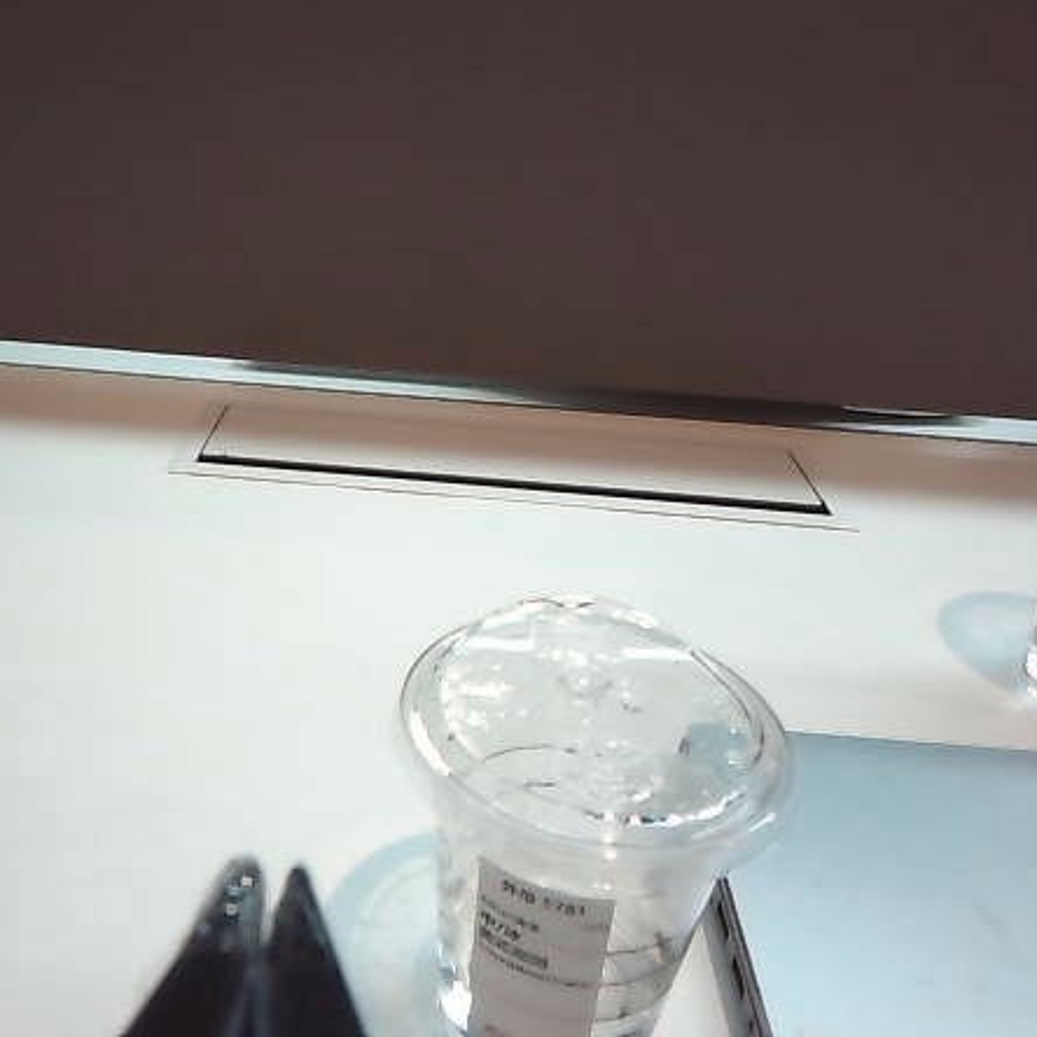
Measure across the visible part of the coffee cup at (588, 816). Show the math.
Physical size: about 7.5 cm
Edge pixels: (437, 816), (776, 816)
Size in pixels = 776 - 437 = 339 px
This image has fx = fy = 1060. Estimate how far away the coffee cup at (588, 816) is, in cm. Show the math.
Distance = focal length * physical size / size in pixels = 1060 * 7.5 / 339 = 23.5 cm
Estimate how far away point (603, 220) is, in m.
0.675
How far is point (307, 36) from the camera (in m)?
0.632
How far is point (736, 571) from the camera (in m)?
0.563
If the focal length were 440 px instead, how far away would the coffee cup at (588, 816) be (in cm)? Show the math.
Distance = focal length * physical size / size in pixels = 440 * 7.5 / 339 = 9.7 cm
